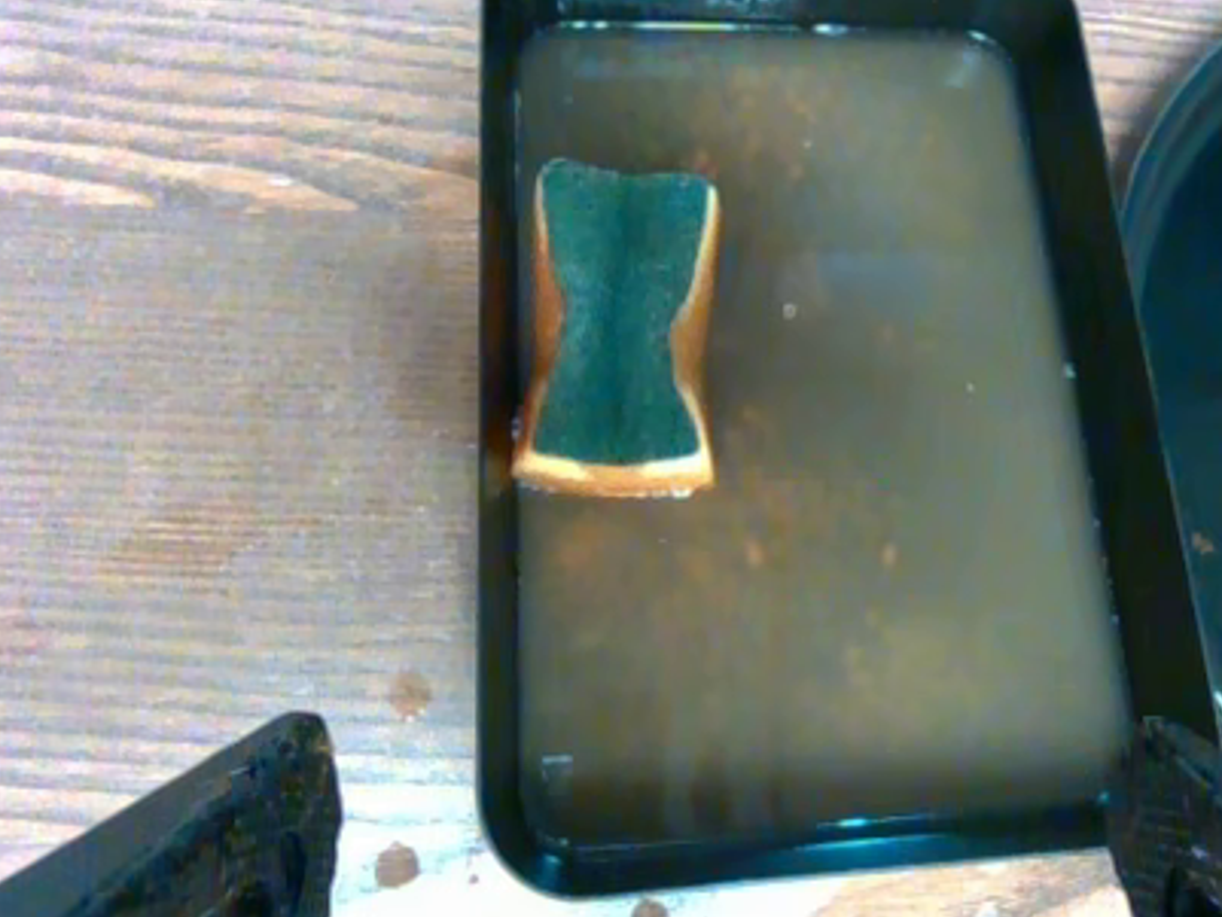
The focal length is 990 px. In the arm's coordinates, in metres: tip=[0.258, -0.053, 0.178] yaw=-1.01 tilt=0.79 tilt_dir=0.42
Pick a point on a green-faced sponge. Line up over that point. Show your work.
Green-faced sponge: at (614, 443)
Spot straight below the gripper: (632, 756)
Gap right in the image ~ -0.009 m
Gap up in the image ~ 0.079 m
Image right, in the arm's axes = (cos(yaw), sin(yaw)) = (cos(-1.01), sin(-1.01)) = (0.532, -0.847)
Image up, in the arm's axes = (-sin(yaw), cos(yaw)) = (0.847, 0.532)
Move = gap right * image right + gap up * image up = -0.009 * (0.532, -0.847) + 0.079 * (0.847, 0.532) = (0.062, 0.050) m
New position = tip + move = (0.258, -0.053) + (0.062, 0.050) = (0.320, -0.003) m
Distance to move = sqrt(0.062**2 + 0.050**2) = 0.080 m
Lined up before the move (within 0.02 m)? 0.080 >= 0.02, so no
